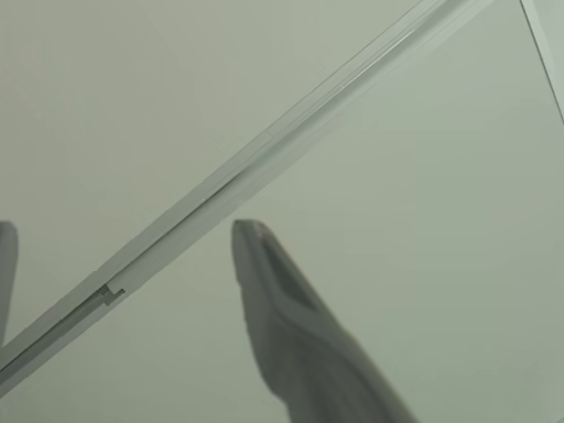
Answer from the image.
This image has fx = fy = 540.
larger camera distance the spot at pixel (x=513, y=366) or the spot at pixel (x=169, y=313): the spot at pixel (x=513, y=366)
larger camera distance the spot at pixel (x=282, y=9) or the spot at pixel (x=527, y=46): the spot at pixel (x=527, y=46)
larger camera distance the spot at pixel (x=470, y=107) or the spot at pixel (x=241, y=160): the spot at pixel (x=470, y=107)
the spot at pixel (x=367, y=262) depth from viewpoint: 0.95 m
